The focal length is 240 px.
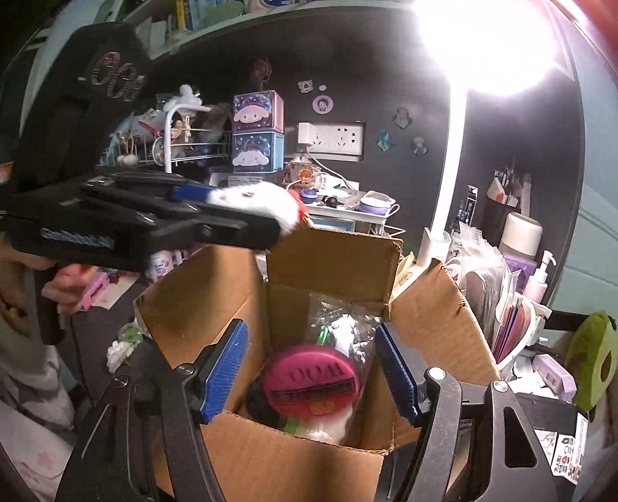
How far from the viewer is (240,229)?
10.5 centimetres

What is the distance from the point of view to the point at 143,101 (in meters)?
0.518

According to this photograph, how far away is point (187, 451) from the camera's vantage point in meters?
0.039

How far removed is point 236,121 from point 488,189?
580mm

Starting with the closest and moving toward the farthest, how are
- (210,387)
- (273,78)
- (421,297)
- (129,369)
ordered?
(210,387) < (421,297) < (129,369) < (273,78)

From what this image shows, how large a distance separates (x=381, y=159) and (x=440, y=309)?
0.451m

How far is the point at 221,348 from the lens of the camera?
0.088m

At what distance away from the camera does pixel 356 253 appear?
0.704ft

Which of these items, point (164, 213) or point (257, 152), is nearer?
point (164, 213)

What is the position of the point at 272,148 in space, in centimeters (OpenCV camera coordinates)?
(-7.2, -22.9, 43.3)

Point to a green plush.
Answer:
[595,359]

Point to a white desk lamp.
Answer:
(443, 201)

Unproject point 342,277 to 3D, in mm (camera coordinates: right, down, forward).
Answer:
(32, 13, 229)

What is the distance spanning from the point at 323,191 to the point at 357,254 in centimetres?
28.5

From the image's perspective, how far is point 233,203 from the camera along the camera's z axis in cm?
11.4

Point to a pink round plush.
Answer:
(311,377)

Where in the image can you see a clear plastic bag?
(340,313)

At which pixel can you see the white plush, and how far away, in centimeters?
[254, 203], 11.4 centimeters

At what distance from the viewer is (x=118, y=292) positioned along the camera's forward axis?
15.40 inches

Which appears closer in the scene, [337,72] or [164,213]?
[164,213]

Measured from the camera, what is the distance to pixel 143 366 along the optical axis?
0.823ft

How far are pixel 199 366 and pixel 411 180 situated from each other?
1.817 feet
